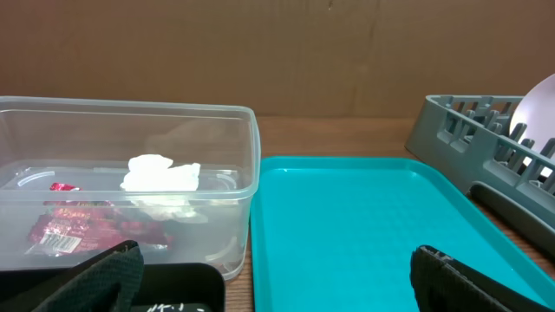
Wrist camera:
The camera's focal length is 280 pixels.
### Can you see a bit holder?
no

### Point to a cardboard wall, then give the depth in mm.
(277,52), 560 millimeters

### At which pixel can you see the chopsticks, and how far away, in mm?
I can't see the chopsticks here.

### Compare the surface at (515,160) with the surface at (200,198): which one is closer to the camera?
the surface at (200,198)

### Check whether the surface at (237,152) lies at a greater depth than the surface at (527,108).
no

